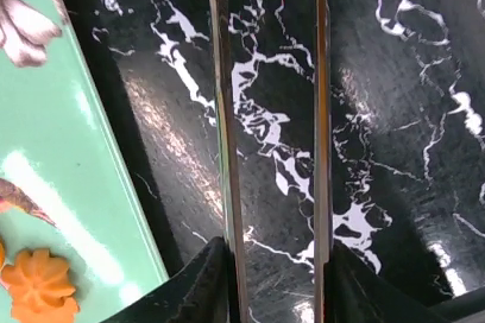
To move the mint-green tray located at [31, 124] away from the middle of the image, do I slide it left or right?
left

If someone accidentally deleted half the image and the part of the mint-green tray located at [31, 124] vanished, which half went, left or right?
left

